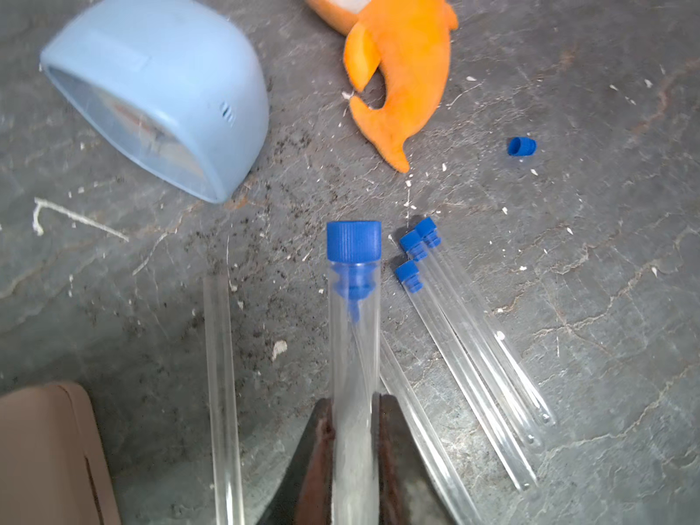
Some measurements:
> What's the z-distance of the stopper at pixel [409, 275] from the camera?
Close to 210 mm.
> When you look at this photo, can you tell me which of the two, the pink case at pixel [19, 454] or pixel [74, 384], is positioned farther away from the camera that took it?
Pixel [74, 384] is further away.
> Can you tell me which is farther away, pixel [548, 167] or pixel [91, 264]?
Pixel [548, 167].
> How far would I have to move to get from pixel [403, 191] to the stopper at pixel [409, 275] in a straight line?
About 71 mm, straight-line.
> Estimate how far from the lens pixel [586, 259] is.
243 mm or so.
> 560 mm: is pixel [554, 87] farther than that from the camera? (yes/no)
No
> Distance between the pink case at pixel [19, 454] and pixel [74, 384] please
roughly 36 mm
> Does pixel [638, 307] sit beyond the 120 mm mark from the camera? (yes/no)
Yes
